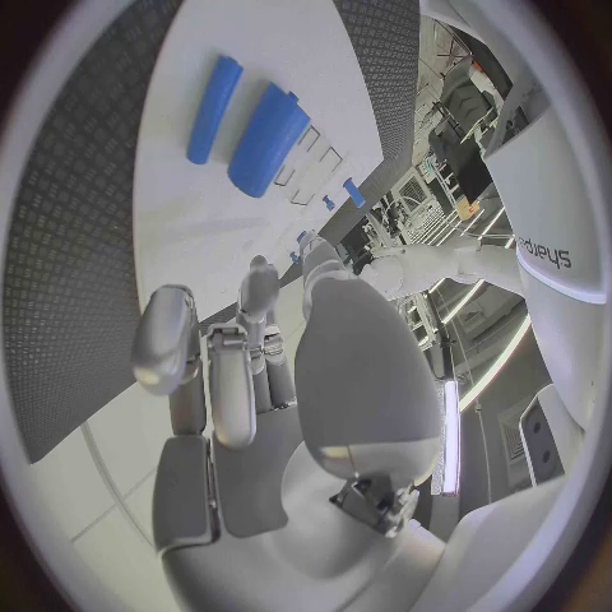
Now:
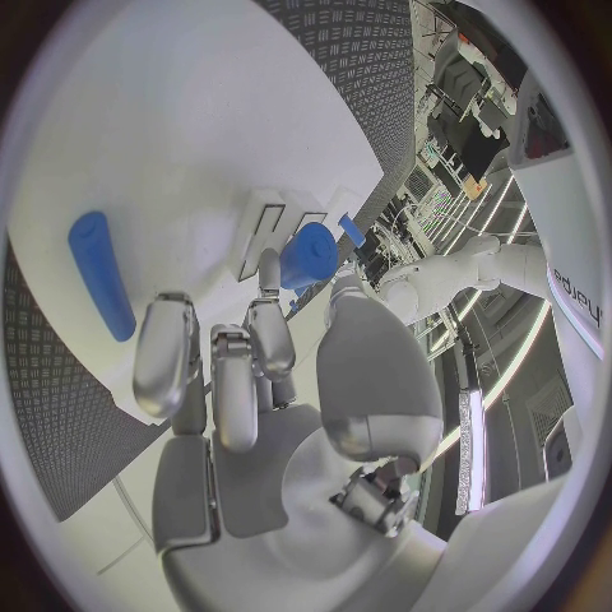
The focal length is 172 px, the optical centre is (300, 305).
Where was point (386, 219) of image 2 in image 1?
[379, 213]
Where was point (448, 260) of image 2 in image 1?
[432, 249]
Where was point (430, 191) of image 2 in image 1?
[423, 203]
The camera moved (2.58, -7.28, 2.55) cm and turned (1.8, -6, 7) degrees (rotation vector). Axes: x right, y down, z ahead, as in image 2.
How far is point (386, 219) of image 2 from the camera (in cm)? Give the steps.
Match in image 1: (379, 213)
Lens distortion: too large to triangulate
Depth by eye: about 68.6 cm
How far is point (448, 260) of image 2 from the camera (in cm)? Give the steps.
Match in image 1: (432, 249)
Lens distortion: too large to triangulate
Depth by eye: about 30.3 cm
